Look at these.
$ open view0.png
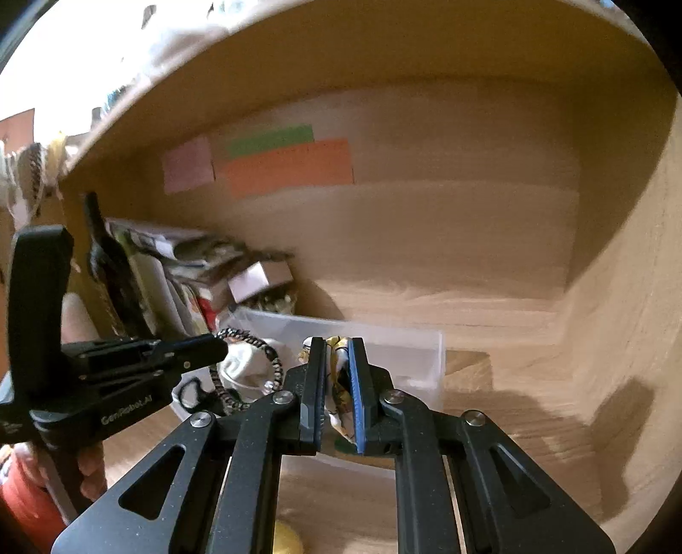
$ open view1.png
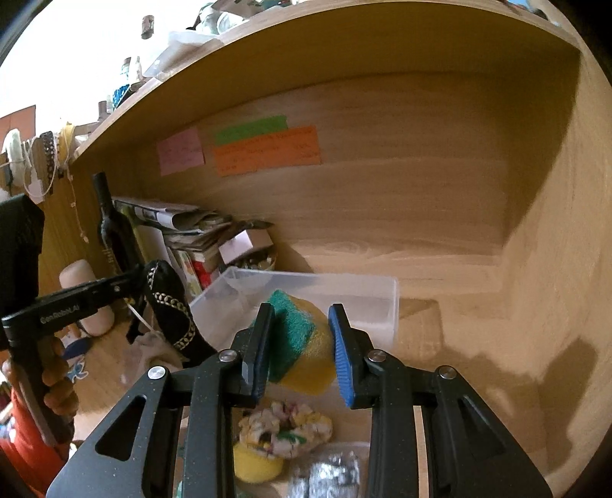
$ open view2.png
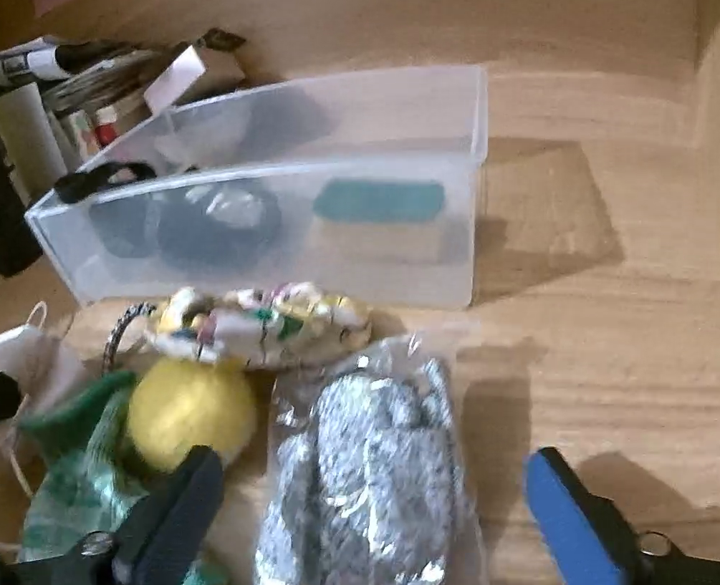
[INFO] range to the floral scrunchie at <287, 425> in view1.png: 17.8 cm
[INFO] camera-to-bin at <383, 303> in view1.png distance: 29.5 cm
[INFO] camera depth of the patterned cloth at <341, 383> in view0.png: 10.7 cm
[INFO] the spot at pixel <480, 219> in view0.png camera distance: 28.8 cm
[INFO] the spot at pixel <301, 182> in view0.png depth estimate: 34.6 cm
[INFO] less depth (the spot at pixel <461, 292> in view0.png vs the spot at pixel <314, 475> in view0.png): The spot at pixel <314, 475> in view0.png
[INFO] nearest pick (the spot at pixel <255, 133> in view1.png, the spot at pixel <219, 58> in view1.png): The spot at pixel <219, 58> in view1.png
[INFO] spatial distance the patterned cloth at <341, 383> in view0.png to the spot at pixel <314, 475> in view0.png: 16.0 cm
